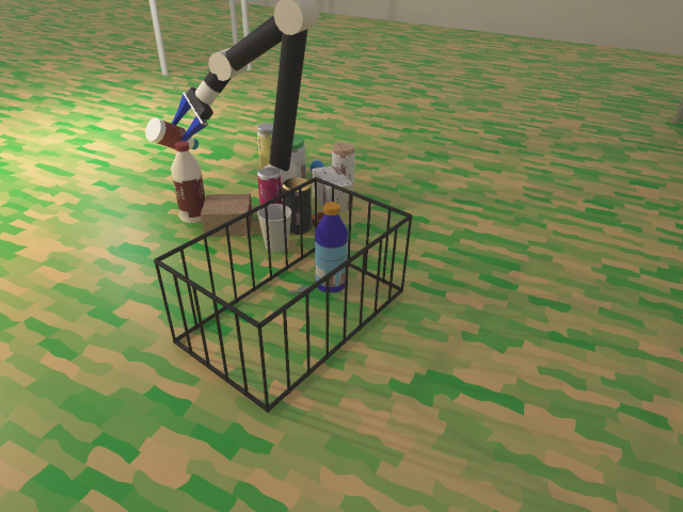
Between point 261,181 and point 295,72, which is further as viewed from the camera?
point 261,181

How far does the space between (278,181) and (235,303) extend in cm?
32.8

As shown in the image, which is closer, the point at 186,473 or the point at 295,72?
the point at 186,473

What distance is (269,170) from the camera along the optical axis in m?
1.17

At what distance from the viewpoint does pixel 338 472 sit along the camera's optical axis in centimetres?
69.1

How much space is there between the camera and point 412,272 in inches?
42.27

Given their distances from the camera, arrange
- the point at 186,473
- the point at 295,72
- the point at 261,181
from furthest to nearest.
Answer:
the point at 261,181
the point at 295,72
the point at 186,473

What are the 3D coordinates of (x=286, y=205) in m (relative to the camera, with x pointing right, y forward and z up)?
(-0.127, 1.145, 0.117)

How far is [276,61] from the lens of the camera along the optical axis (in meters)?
2.49

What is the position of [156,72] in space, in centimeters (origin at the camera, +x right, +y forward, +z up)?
(-84.6, 228.2, 84.1)

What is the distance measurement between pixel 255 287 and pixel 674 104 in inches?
80.76

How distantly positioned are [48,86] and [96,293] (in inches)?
59.17

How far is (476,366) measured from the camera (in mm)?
856

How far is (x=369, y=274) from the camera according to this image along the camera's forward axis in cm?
105.2

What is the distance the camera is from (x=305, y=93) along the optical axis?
2.08 metres

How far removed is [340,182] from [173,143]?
456 mm

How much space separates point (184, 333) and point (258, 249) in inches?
11.79

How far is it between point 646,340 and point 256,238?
0.83 meters

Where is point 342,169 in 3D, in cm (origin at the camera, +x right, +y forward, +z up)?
(0.1, 133.7, 23.4)

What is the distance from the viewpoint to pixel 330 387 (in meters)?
0.81

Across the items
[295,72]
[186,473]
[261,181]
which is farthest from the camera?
[261,181]

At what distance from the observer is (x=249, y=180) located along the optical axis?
1.41 m
